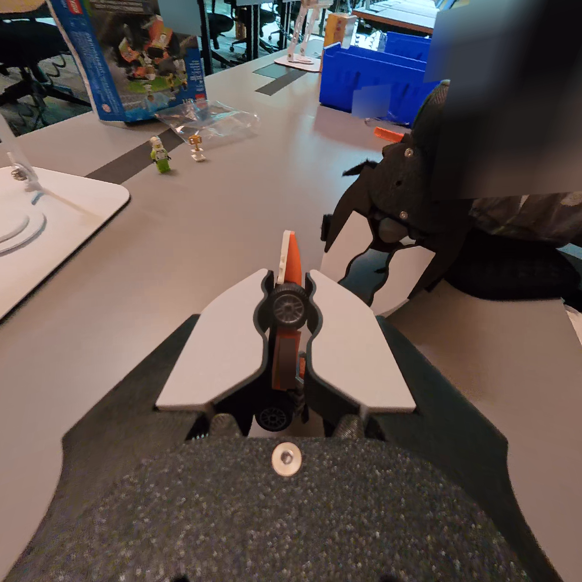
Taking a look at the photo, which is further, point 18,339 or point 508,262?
point 508,262

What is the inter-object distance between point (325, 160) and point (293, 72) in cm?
63.7

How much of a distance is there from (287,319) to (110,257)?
0.757 ft

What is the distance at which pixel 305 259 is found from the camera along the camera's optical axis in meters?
0.279

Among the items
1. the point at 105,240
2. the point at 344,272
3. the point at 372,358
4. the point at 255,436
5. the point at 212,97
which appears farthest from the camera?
the point at 212,97

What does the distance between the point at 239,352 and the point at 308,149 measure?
0.476 meters

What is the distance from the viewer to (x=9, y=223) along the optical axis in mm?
239

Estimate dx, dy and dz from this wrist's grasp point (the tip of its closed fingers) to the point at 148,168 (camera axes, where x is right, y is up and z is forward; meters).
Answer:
(-0.203, 0.165, 0.204)

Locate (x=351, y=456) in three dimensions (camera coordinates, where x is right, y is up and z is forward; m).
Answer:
(0.012, -0.034, 0.050)

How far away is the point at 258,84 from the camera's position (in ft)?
2.264

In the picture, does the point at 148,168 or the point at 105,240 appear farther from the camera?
the point at 148,168

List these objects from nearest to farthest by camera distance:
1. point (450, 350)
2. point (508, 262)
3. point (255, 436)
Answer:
point (255, 436)
point (450, 350)
point (508, 262)

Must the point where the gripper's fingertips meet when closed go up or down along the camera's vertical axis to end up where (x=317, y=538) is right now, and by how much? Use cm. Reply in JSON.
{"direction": "down", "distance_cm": 4.9}

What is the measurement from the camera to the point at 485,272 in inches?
10.81

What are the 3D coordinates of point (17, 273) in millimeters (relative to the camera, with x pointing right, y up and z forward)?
(-242, 15, 216)

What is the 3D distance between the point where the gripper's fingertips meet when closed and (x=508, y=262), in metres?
0.298

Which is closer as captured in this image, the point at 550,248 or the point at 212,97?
the point at 550,248

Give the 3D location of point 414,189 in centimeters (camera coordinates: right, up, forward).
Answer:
(8.9, 7.3, 17.7)

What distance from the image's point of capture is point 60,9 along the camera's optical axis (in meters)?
0.316

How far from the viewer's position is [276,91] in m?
0.663

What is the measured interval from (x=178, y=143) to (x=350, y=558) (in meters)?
0.502

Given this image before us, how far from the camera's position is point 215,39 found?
2679 mm

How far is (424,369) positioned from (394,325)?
17.8cm

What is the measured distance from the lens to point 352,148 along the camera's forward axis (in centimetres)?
47.9

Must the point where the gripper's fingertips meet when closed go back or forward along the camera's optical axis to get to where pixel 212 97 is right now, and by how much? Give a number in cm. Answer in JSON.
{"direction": "forward", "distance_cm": 42.4}

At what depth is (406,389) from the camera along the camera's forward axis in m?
0.068
